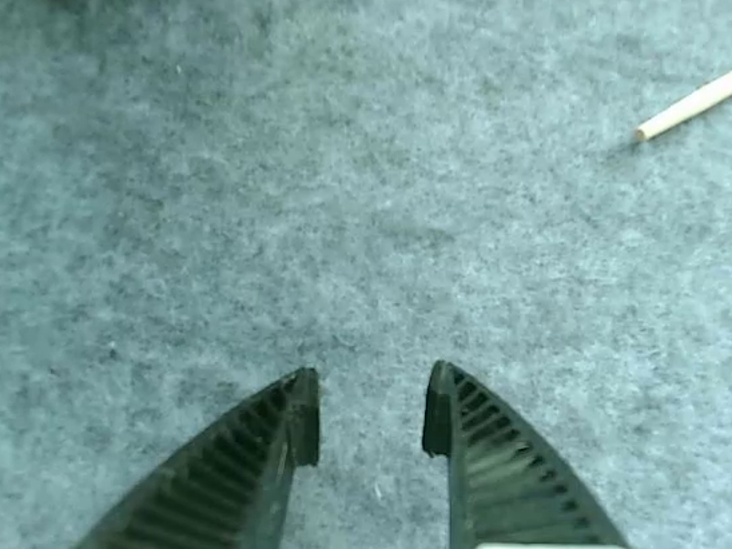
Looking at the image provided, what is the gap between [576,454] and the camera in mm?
147

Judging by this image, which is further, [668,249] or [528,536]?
[668,249]

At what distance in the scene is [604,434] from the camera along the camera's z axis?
148 mm

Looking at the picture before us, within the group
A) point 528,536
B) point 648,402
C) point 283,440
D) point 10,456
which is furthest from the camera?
point 648,402

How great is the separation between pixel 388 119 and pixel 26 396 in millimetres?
105

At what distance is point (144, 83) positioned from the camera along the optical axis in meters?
0.144

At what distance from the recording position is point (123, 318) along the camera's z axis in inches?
5.38

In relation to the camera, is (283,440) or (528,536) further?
(283,440)

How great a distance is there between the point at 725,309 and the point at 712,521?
0.174 feet

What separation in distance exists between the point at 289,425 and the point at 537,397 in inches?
2.68

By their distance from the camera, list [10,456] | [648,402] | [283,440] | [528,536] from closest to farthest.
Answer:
[528,536], [283,440], [10,456], [648,402]

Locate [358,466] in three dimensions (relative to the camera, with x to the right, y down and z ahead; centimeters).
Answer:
(-0.2, 4.4, 14.0)

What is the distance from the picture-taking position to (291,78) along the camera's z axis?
0.149 m

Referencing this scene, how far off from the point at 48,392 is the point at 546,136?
134 mm

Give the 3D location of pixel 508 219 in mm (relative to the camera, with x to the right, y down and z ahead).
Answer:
(36, -14, 152)

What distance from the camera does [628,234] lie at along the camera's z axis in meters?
0.156

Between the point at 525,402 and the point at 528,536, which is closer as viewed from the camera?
the point at 528,536

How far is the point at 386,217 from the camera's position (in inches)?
5.81

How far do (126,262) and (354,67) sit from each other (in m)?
0.073

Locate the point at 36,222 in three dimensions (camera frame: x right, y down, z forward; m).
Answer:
(-0.075, -0.012, 0.137)

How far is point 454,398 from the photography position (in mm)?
112

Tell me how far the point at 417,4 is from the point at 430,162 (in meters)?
0.042

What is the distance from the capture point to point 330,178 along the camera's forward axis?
14.7 cm
